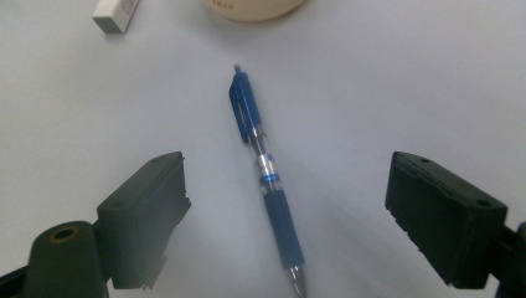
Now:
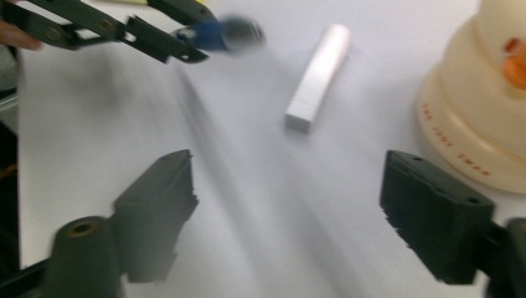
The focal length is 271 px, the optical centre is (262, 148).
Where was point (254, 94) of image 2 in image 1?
[82, 20]
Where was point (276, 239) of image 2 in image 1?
[100, 105]
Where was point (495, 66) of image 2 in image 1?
out of view
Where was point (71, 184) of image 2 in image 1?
out of view
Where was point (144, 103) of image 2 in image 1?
out of view
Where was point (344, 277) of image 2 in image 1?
[150, 111]
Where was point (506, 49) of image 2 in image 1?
out of view
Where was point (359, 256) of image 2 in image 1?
[161, 95]
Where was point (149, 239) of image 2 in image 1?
on the gripper
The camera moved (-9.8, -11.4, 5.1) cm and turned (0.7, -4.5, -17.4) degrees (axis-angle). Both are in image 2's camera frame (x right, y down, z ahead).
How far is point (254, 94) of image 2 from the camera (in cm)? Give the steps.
Match in image 1: (82, 20)
Lens distortion: small
Corrected for the turn = (82, 20) rotated by (-0.7, 4.5, 17.4) degrees = (155, -13)
Disparity in y = -13 - 94 = -107 px
Pixels from centre = -13 - 148 = -161 px
Depth = (focal length * move down - pixels from centre * move ahead) / disparity = (271 * (-11.4) - (-161) * 5.1) / (-107) = (-3089.4 - (-821.1)) / (-107) = -2268.3 / (-107) = 21.2 cm
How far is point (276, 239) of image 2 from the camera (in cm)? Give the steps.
Match in image 1: (100, 105)
Lens distortion: small
Corrected for the turn = (100, 105) rotated by (-0.7, 4.5, 17.4) degrees = (146, 69)
Disparity in y = 69 - 239 = -170 px
Pixels from centre = 69 - 148 = -79 px
Depth = (focal length * move down - pixels from centre * move ahead) / disparity = (271 * (-11.4) - (-79) * 5.1) / (-170) = (-3089.4 - (-402.9)) / (-170) = -2686.5 / (-170) = 15.8 cm
